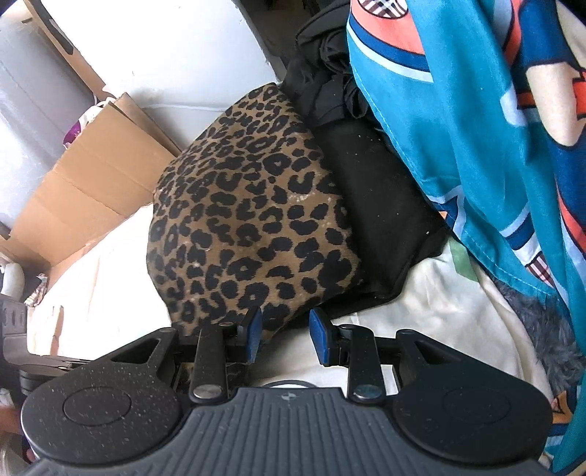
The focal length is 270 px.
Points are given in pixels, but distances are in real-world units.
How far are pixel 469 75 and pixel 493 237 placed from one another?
5.79 inches

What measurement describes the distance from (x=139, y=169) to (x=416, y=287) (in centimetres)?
46.4

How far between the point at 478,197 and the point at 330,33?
24.7cm

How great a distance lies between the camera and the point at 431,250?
212mm

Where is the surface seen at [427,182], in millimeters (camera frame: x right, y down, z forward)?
(108, -53, 194)

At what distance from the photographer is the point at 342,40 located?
0.753 ft

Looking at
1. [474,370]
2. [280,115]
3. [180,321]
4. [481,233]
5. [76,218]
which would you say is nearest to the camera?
[474,370]

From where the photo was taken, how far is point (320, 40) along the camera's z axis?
10.30 inches

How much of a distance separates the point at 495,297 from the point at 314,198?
18.0cm

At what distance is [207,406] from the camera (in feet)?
0.171

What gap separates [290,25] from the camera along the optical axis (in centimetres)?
47.8

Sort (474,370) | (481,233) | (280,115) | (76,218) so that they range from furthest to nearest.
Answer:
(76,218), (280,115), (481,233), (474,370)

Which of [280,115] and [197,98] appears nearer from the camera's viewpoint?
[280,115]

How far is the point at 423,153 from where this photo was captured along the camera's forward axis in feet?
0.592

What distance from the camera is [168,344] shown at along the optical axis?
0.076 metres

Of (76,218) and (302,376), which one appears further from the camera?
(76,218)

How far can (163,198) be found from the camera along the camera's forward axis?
0.288 metres

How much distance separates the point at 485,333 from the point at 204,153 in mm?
339

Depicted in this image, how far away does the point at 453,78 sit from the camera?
0.346ft

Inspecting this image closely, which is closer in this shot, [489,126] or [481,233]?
[489,126]

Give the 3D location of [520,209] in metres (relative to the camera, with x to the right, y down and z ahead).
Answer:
(0.141, -0.025, 0.124)

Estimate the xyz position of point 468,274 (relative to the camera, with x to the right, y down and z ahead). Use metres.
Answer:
(0.148, 0.020, 0.196)

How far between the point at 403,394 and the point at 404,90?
182mm
